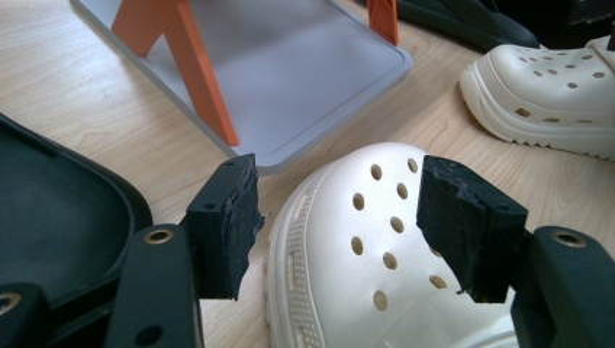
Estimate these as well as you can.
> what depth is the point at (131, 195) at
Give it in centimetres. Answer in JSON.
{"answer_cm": 17.1}
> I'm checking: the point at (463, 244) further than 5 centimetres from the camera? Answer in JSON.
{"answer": true}
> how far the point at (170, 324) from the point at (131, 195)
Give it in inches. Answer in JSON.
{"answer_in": 5.7}
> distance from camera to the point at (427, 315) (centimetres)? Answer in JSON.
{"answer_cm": 11.9}
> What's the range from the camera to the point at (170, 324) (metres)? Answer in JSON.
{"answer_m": 0.048}
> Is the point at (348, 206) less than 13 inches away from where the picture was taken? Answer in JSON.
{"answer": true}
